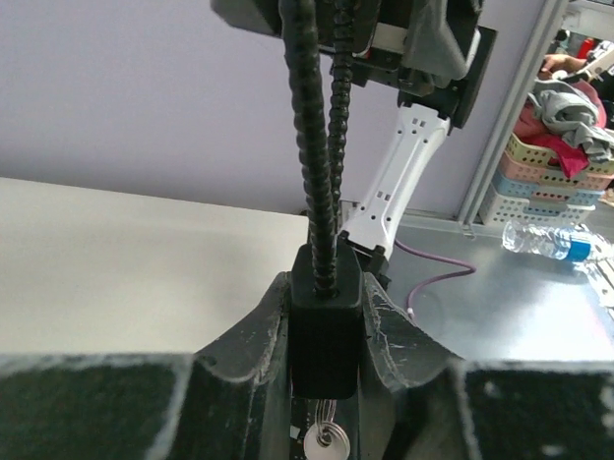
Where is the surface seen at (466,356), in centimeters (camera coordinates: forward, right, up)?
(58.1, 22.6, -17.8)

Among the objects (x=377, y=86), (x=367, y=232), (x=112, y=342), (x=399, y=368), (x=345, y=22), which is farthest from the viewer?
(x=377, y=86)

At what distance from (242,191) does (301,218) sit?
0.453 feet

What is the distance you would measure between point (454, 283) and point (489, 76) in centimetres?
35.0

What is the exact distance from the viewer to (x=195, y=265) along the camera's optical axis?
26.30 inches

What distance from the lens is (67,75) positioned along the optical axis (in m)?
0.721

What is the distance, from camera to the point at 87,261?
0.649m

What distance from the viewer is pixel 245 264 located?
0.683m

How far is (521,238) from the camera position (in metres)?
0.759

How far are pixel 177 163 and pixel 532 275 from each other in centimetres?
68.6

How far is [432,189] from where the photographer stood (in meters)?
0.813

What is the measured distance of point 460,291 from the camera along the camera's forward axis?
0.684m

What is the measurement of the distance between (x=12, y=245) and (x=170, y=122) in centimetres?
31.1

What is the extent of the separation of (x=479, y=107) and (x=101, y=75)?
0.639 m

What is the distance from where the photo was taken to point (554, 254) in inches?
29.92

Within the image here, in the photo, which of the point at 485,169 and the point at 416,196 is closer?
the point at 485,169

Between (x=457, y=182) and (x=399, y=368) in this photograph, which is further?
(x=457, y=182)

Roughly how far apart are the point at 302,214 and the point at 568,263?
52.5 centimetres

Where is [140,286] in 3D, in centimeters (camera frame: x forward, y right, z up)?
(62.2, -23.8, -8.1)

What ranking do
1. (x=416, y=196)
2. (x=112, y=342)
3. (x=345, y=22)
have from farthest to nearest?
(x=416, y=196) > (x=112, y=342) > (x=345, y=22)

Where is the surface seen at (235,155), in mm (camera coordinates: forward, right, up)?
(799, -131, 139)

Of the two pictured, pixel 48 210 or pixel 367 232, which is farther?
pixel 48 210

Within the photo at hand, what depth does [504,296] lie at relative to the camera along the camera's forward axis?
2.253ft
